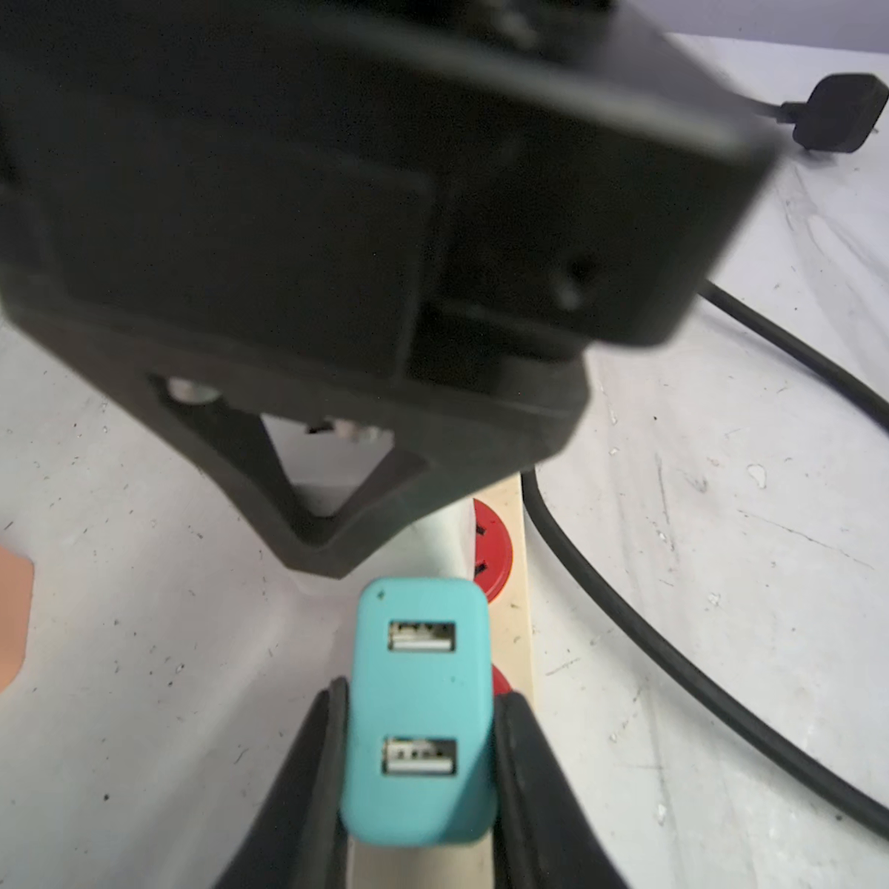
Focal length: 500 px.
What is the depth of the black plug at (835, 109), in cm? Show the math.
True size ≈ 4.2 cm
Endpoints: (819, 82), (859, 147)
Size in pixels = √((859 − 819)² + (147 − 82)²) = 76 px
Depth = focal length × true size ÷ size in pixels = 500 × 4.2 ÷ 76 = 27.6 cm
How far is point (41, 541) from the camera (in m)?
0.197
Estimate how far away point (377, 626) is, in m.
0.081
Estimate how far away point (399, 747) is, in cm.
7.1
